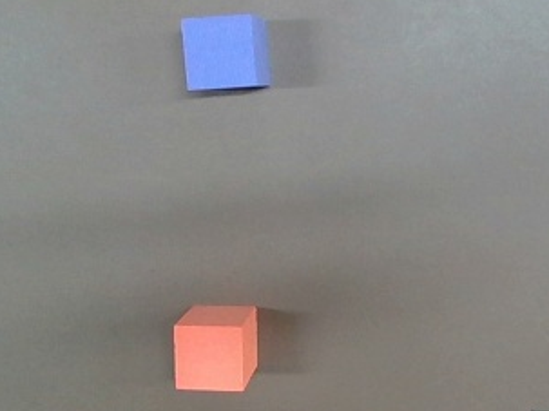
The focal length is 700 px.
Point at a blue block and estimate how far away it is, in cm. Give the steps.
Pixel: (227, 46)
Endpoints: (223, 17), (228, 87)
Size in pixels = √((228 - 223)² + (87 - 17)²) = 70 px
True size ≈ 5.8 cm
Distance from the camera = focal length × true size / size in pixels = 700 × 5.8 / 70 = 58.0 cm
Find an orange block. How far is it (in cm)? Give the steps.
Pixel: (214, 339)
Endpoints: (214, 306), (214, 390)
Size in pixels = 390 - 306 = 84 px
True size ≈ 7.6 cm
Distance from the camera = focal length × true size / size in pixels = 700 × 7.6 / 84 = 63.3 cm
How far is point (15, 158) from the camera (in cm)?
66.7
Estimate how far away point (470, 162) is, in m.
0.643
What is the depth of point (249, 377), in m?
0.647
